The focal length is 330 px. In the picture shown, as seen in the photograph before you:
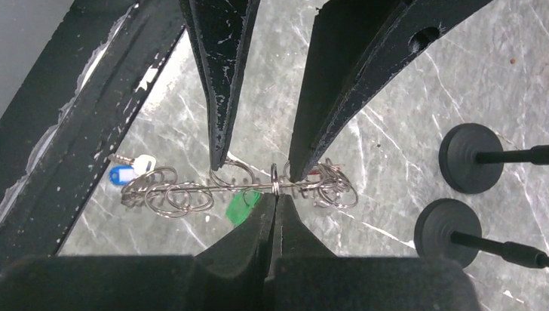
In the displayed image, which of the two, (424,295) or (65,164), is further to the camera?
(65,164)

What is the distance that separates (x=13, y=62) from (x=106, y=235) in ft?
0.727

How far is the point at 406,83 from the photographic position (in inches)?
18.94

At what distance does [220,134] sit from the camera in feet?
0.401

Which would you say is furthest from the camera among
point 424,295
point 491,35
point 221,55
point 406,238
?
point 491,35

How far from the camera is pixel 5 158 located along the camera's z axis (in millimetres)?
375

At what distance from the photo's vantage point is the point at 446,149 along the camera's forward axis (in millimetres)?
477

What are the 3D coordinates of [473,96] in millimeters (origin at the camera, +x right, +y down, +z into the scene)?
(315, -94, 503)

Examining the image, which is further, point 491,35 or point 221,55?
point 491,35

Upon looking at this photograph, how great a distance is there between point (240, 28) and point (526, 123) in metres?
0.609

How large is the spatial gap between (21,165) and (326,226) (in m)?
0.373

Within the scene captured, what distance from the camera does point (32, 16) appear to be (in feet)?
1.271

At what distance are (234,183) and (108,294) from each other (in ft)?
1.299

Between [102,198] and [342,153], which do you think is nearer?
[102,198]

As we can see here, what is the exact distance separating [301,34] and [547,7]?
45.0 cm

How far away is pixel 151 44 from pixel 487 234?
561 mm

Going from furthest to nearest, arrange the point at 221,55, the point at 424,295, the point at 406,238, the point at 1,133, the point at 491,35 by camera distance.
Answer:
the point at 491,35 → the point at 406,238 → the point at 1,133 → the point at 221,55 → the point at 424,295

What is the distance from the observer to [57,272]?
1.31 inches

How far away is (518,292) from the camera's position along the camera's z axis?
504mm

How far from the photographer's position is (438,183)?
19.06 inches

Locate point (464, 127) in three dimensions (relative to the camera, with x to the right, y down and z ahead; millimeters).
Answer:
(291, -43, 485)

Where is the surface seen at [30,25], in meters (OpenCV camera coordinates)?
(-0.279, -0.149, 0.386)

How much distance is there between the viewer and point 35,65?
38.5 cm
